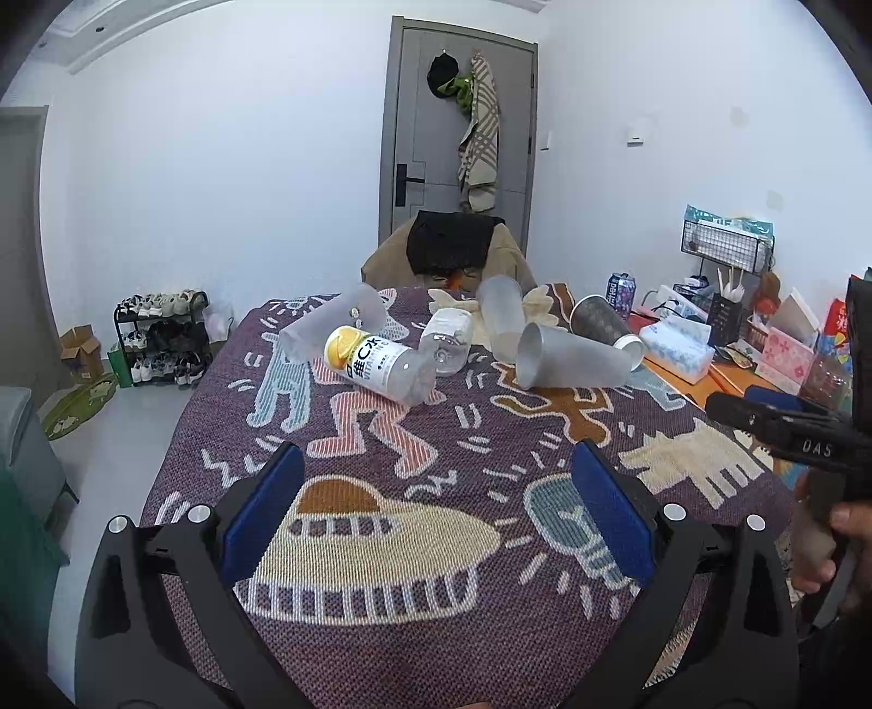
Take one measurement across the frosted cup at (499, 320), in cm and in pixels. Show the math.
Physical size ≈ 6.6 cm
Opposite edges: (484, 325), (523, 314)
Apparent size = √((523 − 484)² + (325 − 314)²) = 41 px
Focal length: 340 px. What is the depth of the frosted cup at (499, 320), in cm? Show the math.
Distance from the camera = focal length × physical size / apparent size = 340 × 6.6 / 41 = 54.7 cm
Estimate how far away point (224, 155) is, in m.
1.307
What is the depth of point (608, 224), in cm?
124.1
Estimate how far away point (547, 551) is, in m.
0.210
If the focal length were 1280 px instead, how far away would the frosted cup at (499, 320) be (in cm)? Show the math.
Distance from the camera = focal length × physical size / apparent size = 1280 × 6.6 / 41 = 206.0 cm
